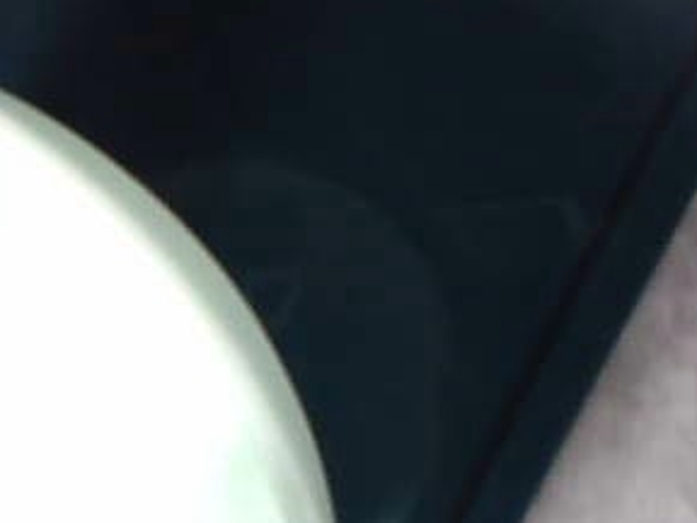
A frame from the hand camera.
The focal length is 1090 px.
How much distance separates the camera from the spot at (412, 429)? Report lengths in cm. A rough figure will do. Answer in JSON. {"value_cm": 21}
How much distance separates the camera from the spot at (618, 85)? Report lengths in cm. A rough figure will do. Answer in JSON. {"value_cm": 20}
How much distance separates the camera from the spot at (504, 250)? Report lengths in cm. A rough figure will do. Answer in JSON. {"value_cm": 20}
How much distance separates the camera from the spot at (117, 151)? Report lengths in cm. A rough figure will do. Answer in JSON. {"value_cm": 21}
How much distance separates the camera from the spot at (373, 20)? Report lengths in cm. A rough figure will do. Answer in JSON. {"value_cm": 21}
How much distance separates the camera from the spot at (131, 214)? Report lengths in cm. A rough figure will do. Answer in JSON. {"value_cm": 11}
